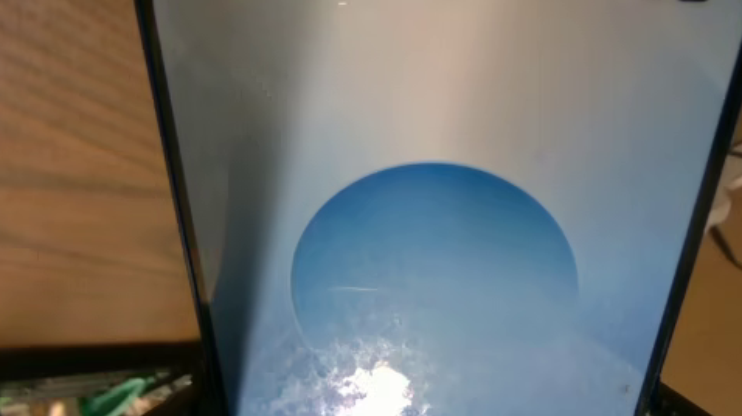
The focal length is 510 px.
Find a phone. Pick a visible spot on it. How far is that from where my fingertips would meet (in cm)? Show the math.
Where the fingertips would meet: at (425, 409), depth ≈ 9.5 cm
Phone: at (449, 112), depth ≈ 6.6 cm
Ahead = object depth − fingertip depth = 6.6 − 9.5 = -2.9 cm
Right of the fingertips ≈ 0.3 cm
Down from the fingertips ≈ -4.9 cm
Distance = √(ahead² + right² + down²) = √((-2.9)² + 0.3² + (-4.9)²) = 5.7 cm
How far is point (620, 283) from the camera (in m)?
0.075
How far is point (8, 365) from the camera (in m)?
0.313
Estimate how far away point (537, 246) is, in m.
0.073
